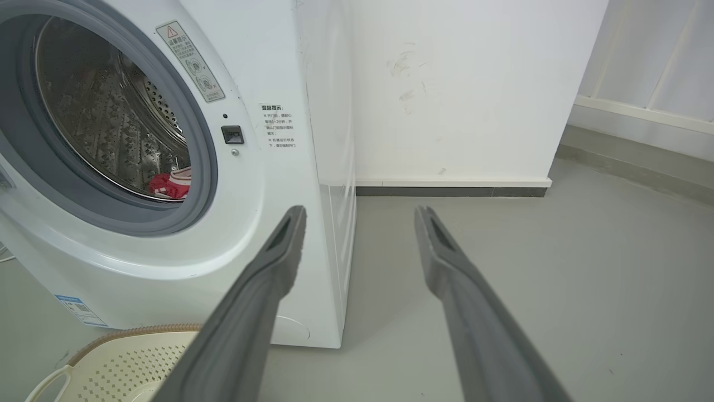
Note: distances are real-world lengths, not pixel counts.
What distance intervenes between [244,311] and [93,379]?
0.653 m

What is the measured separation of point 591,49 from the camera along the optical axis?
0.733 m

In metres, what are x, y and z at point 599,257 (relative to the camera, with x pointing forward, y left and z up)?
(0.752, -0.688, -0.171)

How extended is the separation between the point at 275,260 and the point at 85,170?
0.605 m

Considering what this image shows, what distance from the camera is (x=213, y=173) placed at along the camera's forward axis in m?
0.365

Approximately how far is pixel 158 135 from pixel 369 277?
69.1 centimetres

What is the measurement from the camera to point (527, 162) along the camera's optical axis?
0.934 meters

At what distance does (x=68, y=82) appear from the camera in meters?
0.483

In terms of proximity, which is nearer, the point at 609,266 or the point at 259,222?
the point at 259,222

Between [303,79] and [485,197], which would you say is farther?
[485,197]

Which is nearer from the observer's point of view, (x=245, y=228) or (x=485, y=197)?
(x=245, y=228)

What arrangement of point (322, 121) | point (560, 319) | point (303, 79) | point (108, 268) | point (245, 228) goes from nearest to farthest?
1. point (303, 79)
2. point (322, 121)
3. point (245, 228)
4. point (108, 268)
5. point (560, 319)

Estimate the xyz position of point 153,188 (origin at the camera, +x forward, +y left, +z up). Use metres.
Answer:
(0.590, 0.441, 0.018)

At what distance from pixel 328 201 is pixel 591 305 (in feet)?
2.276

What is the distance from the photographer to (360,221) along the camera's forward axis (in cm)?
95.6

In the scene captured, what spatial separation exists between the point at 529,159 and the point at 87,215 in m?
1.152

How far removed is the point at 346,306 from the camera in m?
0.677

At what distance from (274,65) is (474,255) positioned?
73.9 cm

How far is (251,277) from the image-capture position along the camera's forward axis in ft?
0.258

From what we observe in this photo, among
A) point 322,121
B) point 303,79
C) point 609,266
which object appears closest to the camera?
point 303,79

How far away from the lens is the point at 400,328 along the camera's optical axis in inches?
24.55

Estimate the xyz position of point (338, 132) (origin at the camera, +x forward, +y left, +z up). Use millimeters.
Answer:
(504, 32, 119)

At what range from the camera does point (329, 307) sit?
484 millimetres
